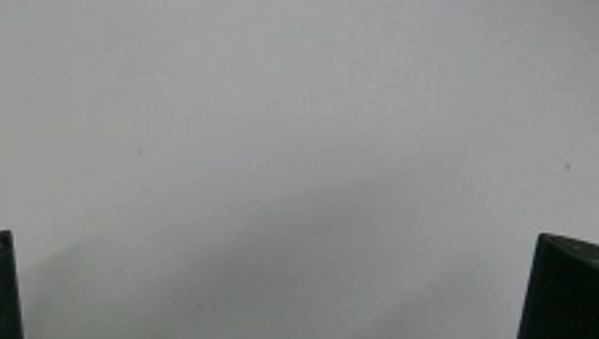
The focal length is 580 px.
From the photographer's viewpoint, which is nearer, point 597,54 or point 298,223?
point 298,223

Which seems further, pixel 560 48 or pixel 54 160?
pixel 560 48

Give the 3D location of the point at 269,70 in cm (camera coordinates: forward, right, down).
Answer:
(16.4, -0.9, -2.7)

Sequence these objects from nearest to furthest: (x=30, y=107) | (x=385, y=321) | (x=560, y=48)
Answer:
1. (x=385, y=321)
2. (x=30, y=107)
3. (x=560, y=48)

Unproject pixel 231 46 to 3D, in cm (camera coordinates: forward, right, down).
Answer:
(16.7, -2.0, -3.5)

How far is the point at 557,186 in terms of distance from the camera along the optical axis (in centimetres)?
15.3

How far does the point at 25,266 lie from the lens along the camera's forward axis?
0.124 meters

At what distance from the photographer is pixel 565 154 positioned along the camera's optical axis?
0.158 metres

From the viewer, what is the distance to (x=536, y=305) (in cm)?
9.5

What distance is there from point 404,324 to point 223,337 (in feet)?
0.130

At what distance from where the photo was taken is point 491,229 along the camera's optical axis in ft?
0.472

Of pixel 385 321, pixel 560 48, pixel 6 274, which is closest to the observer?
pixel 6 274

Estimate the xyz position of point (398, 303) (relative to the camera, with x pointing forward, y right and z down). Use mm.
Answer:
(131, 22, 30)

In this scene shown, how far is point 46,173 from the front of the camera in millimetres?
138

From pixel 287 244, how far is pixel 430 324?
0.036 m

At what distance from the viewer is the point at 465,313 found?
5.17 inches

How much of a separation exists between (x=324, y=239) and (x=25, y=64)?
97 millimetres

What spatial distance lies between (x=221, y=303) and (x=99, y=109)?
6.3cm

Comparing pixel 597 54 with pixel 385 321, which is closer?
pixel 385 321

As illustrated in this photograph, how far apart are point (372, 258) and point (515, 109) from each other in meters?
0.062

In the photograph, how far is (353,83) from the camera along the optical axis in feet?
0.539

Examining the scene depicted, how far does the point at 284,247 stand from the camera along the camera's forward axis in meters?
0.135
